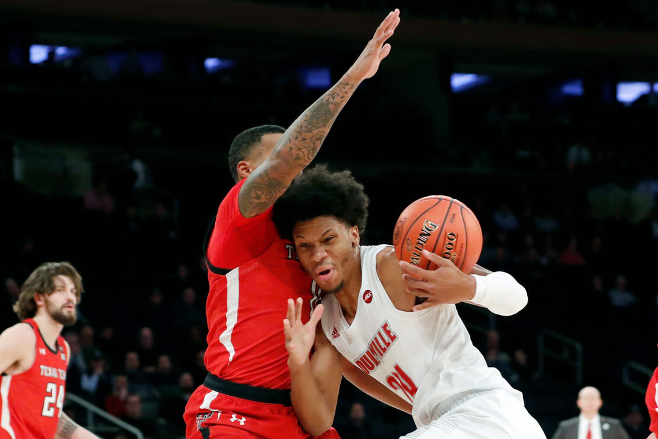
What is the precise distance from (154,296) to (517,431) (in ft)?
30.6

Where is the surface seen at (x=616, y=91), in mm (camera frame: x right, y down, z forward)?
(6758, -2999, 21625)

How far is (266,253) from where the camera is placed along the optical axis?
410 cm

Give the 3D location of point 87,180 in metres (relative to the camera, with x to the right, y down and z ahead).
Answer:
(-4.13, -0.66, 15.73)

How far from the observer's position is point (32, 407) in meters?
6.40

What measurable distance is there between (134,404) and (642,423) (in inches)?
304

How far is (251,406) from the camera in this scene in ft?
13.1

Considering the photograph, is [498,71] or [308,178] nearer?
[308,178]

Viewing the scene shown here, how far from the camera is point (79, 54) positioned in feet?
68.5

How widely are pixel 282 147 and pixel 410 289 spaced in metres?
0.80

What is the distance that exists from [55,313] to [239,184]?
11.1 feet

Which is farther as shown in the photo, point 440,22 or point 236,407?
point 440,22

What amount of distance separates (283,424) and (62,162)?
1231cm

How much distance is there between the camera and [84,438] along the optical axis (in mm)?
6488

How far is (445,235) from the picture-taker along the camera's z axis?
13.0 feet

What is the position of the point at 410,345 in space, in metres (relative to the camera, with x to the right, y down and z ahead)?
(0.36, 0.55, 4.04)

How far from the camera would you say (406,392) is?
4.23 m

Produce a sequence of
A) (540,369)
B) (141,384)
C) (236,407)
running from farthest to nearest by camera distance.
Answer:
(540,369), (141,384), (236,407)

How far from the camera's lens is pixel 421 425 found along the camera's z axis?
4.13 meters

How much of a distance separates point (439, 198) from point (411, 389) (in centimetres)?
87

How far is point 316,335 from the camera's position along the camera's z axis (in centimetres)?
431

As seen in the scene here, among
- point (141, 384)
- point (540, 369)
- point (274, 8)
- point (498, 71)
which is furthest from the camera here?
point (498, 71)

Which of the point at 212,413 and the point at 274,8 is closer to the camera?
the point at 212,413
